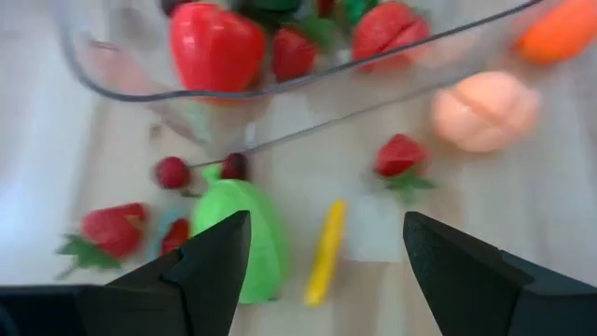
Operator: Is it wrong to say that the small red fruit at pixel (173, 172) sits left of the yellow banana at pixel (332, 234) from the camera's point of view?
a: yes
b: no
Robot: b
Operator: If the yellow banana at pixel (332, 234) got shoved away from the small red fruit at pixel (173, 172), would it move to the right from the camera's view?
a: yes
b: no
Robot: a
